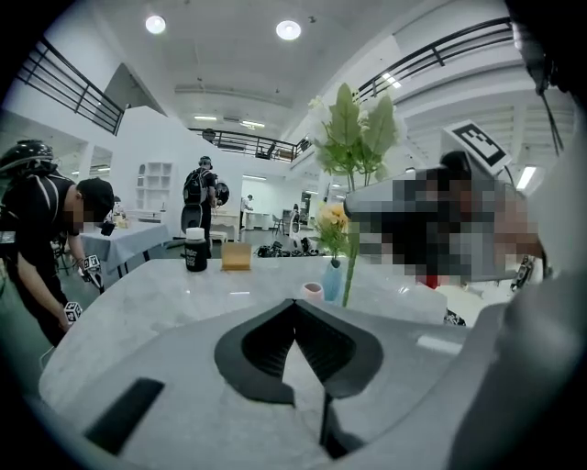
(1) How far from the small pink cup at <312, 293> is the blue vase at <332, 278>?
Solution: 7.1 inches
(2) What is the distance between the camera and the small pink cup at <312, 293>?
Solution: 8.7 inches
(3) Need the closer of the blue vase at <332, 278> and the spot at <354, 276> to the camera.
Solution: the blue vase at <332, 278>
(4) Please report the distance between the lens and the spot at <260, 272>.
Solution: 21.6 inches
(5) Find the distance between the spot at <405, 164> and the camera.
Solution: 109.8 inches
